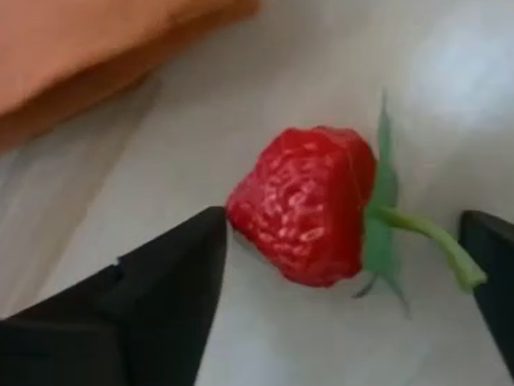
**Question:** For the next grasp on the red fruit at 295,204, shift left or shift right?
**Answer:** left

